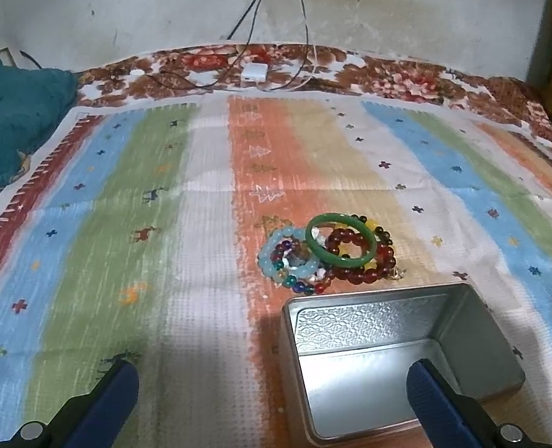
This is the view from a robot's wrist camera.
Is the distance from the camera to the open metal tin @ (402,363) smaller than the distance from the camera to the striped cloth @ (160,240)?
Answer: yes
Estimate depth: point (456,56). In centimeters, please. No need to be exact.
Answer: 103 cm
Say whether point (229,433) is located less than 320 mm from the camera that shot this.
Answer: yes
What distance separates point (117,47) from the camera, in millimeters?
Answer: 914 mm
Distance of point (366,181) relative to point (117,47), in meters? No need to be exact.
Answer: 0.97 m
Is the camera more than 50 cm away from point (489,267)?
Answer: no
